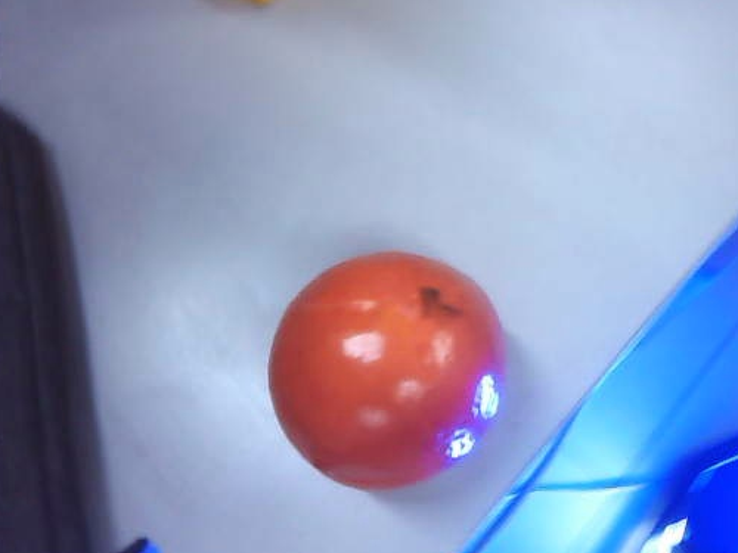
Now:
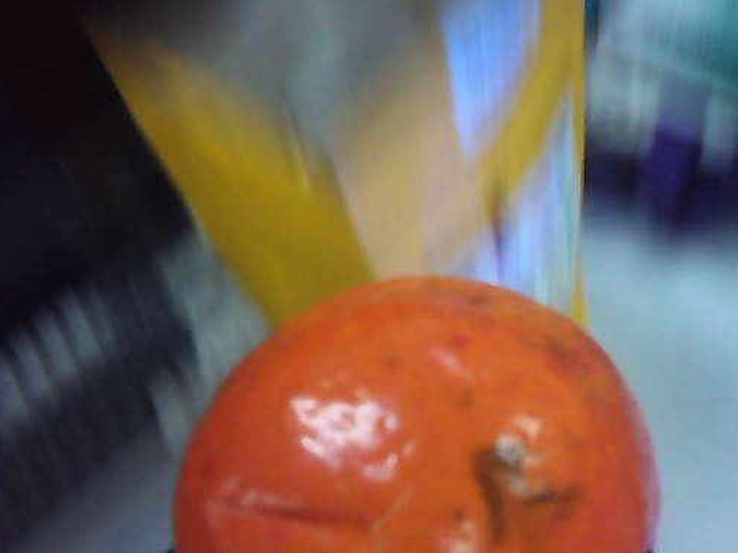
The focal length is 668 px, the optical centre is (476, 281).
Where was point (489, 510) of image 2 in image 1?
moved
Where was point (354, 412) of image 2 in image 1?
moved
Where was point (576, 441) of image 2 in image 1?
moved
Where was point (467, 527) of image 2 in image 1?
moved
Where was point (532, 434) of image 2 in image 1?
moved
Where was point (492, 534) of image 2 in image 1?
moved
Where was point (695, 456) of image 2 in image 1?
out of view
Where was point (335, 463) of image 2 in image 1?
moved
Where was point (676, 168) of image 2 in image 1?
out of view
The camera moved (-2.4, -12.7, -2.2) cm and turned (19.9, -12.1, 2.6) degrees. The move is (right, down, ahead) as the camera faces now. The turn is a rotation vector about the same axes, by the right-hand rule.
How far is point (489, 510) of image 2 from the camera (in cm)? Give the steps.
Match in image 1: it moved, so can't triangulate
Depth by eye ≈ 6.9 cm
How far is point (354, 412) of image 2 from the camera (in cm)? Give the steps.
Match in image 1: it moved, so can't triangulate
Depth by eye ≈ 7.3 cm
